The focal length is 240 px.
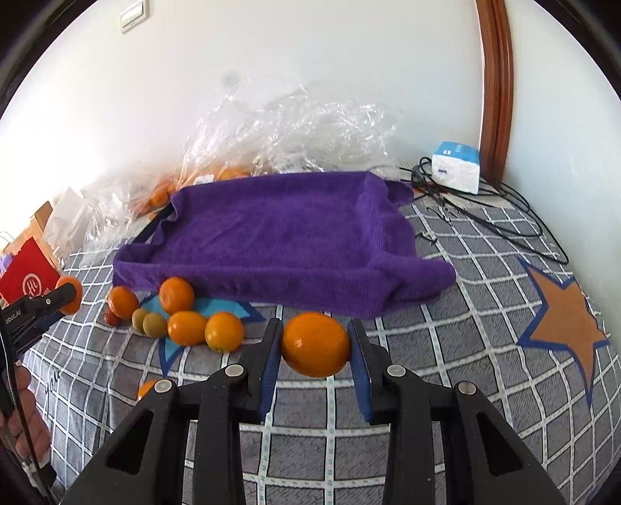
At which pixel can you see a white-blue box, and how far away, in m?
(456,167), 0.329 m

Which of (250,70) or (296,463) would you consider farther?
(250,70)

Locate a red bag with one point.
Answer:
(27, 278)

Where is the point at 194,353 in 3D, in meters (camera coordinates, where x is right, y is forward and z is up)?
(-0.107, 0.182, -0.078)

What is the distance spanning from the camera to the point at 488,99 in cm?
33.5

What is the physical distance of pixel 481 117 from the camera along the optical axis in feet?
1.259

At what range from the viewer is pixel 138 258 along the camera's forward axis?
0.265 meters

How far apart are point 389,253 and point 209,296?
0.176 metres

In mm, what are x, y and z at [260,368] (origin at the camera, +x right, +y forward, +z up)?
(-19, 77, -36)

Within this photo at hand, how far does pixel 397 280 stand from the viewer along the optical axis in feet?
0.584

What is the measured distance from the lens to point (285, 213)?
32.2cm

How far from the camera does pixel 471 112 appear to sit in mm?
382

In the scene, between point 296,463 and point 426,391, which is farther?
point 296,463

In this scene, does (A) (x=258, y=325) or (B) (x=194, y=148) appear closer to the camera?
(A) (x=258, y=325)

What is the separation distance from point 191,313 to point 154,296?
0.315 ft

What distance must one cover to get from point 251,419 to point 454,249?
0.854 ft

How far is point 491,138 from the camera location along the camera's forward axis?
0.386m

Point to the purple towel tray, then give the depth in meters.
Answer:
(272,229), 0.297 meters

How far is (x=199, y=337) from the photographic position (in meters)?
0.184

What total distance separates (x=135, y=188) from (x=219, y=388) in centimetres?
50.3
